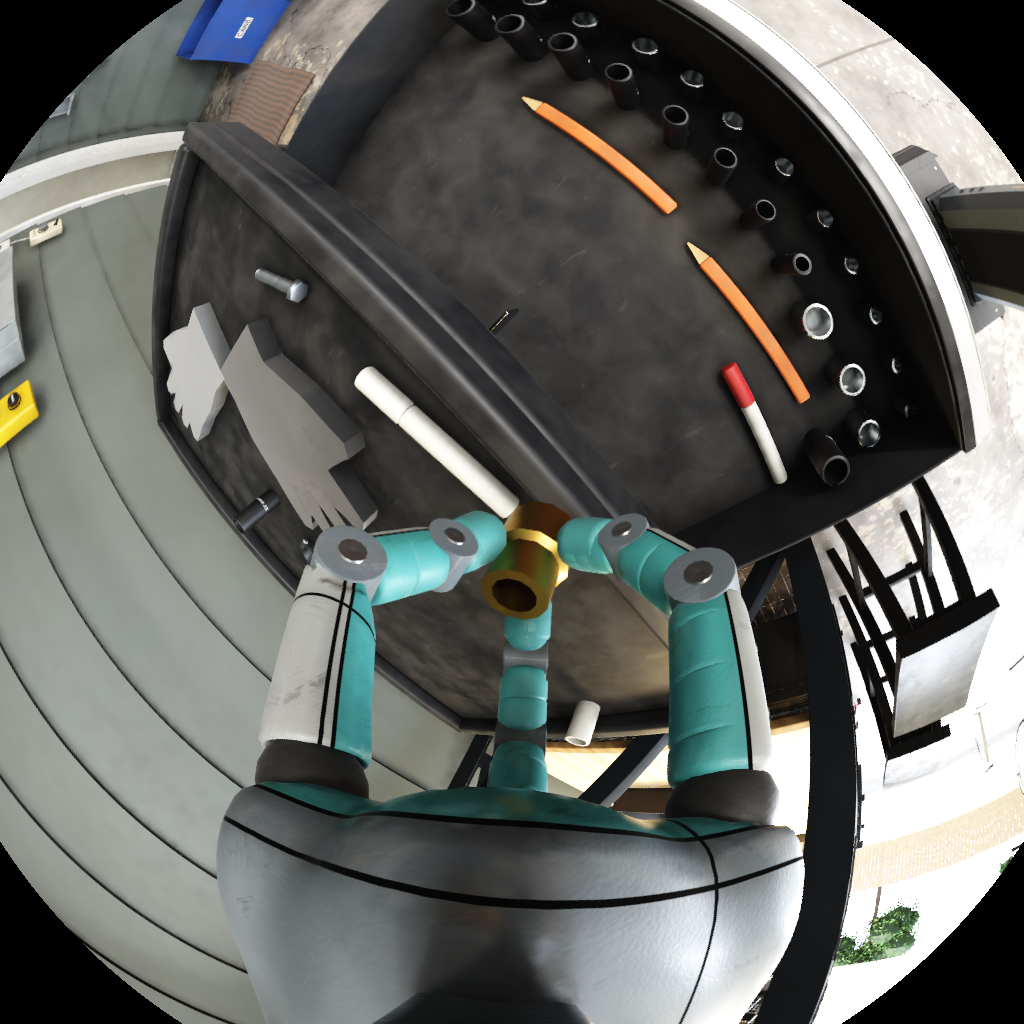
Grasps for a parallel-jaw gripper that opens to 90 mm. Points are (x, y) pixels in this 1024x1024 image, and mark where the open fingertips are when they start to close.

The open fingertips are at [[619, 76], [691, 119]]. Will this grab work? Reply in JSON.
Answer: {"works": false, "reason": "blocked"}

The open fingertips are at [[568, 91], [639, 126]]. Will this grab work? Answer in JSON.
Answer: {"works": false, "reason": "slips"}

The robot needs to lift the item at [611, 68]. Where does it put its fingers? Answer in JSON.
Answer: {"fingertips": [[597, 93], [650, 87]]}

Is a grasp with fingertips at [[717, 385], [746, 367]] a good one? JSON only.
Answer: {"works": false, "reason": "off_balance"}

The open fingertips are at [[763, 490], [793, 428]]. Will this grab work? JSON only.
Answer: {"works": false, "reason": "blocked"}

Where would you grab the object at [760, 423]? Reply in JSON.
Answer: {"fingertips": [[740, 431], [772, 415]]}

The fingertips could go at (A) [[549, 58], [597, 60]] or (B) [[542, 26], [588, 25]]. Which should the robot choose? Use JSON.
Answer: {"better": "A", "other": "misses"}

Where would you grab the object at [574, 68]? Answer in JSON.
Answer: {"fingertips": [[547, 67], [597, 52]]}

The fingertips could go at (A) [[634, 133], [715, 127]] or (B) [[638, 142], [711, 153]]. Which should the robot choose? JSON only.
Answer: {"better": "A", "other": "blocked"}

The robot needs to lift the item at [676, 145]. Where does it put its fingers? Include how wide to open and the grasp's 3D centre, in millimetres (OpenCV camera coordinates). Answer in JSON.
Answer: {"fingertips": [[648, 126], [701, 134]], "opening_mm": 41, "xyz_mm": [122, -287, 146]}

